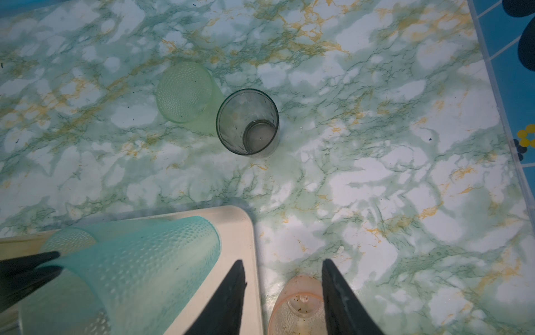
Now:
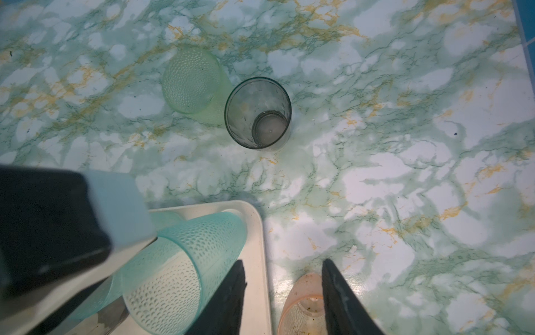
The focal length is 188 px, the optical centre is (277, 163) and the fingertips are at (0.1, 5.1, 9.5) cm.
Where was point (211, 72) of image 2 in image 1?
[204, 84]
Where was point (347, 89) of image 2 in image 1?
[331, 99]
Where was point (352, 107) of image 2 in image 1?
[336, 115]
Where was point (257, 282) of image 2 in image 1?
[250, 285]
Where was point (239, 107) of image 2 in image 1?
[230, 116]
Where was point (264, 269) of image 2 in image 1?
[255, 273]
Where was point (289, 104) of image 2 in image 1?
[276, 113]
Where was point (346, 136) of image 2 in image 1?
[331, 142]
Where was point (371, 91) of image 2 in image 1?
[353, 101]
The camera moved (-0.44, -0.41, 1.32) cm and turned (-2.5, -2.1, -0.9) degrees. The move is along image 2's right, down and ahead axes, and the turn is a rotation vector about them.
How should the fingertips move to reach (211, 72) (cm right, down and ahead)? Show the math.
Same point in image 1: (204, 84)
Lens distortion: small
With the camera's turn undone = (204, 84) rotated by (2.5, 2.1, 0.9) degrees = (212, 74)
Disparity in y = 74 - 72 = 2 px, too small to triangulate
Depth by eye ≈ 21.3 cm
Right of the camera ≈ -7.5 cm
Down from the camera ≈ -9.7 cm
Offset = (right, down, depth) - fingertips = (-7.5, -9.7, 21.3) - (0.1, 5.1, 9.5) = (-7.6, -14.8, 11.8) cm
Is that point where the fingertips would close? no
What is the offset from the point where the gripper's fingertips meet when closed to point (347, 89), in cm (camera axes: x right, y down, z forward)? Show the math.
Same point in image 1: (331, 99)
Lens distortion: small
With the camera's turn undone = (331, 99) rotated by (2.5, 2.1, 0.9) degrees = (341, 90)
Disparity in x = 341 - 347 = -6 px, too small to triangulate
Depth by eye ≈ 26.7 cm
Right of the camera ≈ 9.9 cm
Down from the camera ≈ -9.8 cm
Offset = (right, down, depth) - fingertips = (9.9, -9.8, 26.7) - (0.1, 5.1, 9.5) = (9.8, -14.9, 17.2) cm
Is that point where the fingertips would close? no
